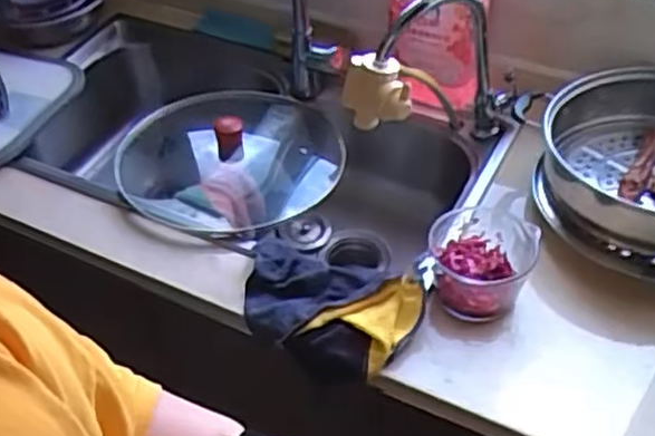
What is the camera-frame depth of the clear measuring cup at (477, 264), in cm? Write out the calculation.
Edges: (482, 207), (482, 322)
Real span across the line of sight ≈ 13.1 cm
Span in the image = 322 − 207 = 115 px
Focal length ≈ 760 px
Depth = focal length × real span ÷ span in the image = 760 × 13.1 ÷ 115 = 86.6 cm
